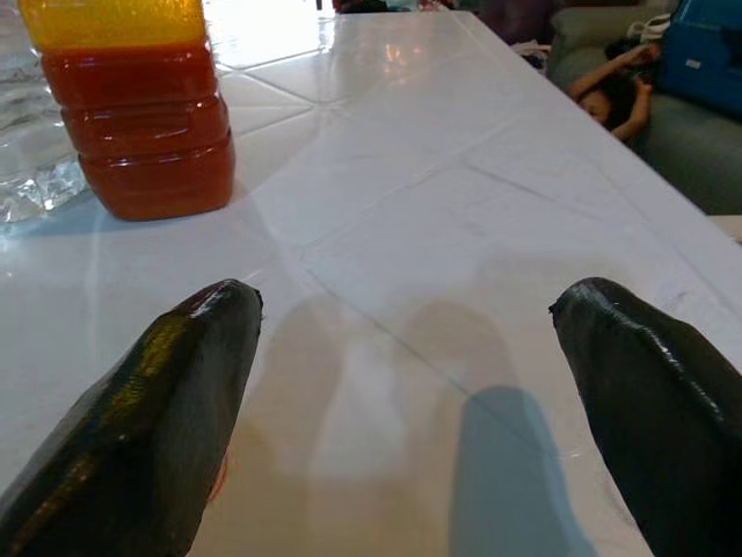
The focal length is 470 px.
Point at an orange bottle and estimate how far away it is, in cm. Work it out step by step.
Pixel: (128, 64)
Edge pixels: (62, 118), (216, 80)
Size in pixels = √((216 − 62)² + (118 − 80)²) = 159 px
Actual size ≈ 5.4 cm
Depth = focal length × actual size / size in pixels = 470 × 5.4 / 159 = 16.0 cm
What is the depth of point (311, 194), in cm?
21.1
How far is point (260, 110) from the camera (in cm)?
30.8
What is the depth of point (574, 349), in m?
0.102
